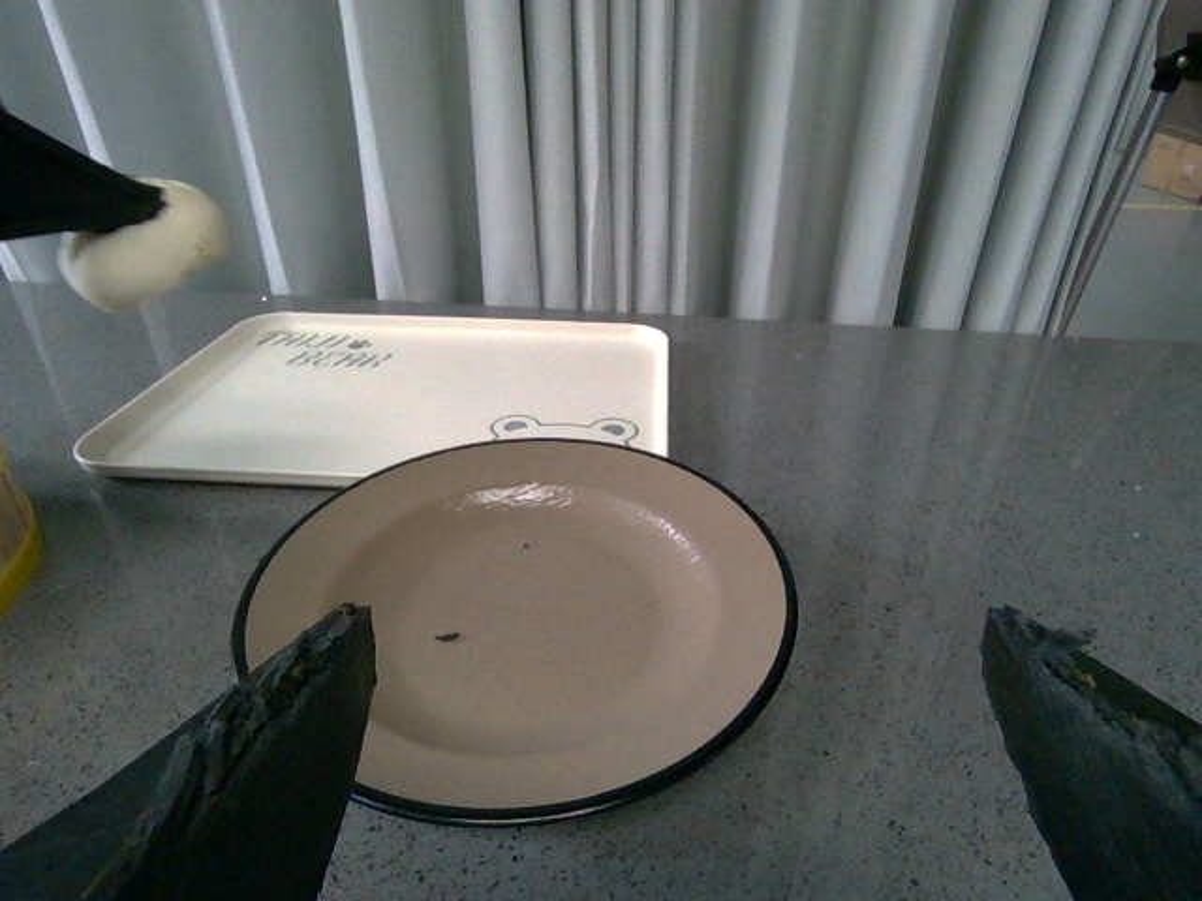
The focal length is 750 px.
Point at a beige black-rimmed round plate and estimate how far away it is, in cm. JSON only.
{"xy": [583, 601], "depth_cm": 34.5}
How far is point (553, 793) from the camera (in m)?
0.23
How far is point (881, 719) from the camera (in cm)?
30.7
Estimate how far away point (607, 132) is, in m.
0.64
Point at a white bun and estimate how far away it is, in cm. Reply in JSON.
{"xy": [123, 267], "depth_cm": 28.8}
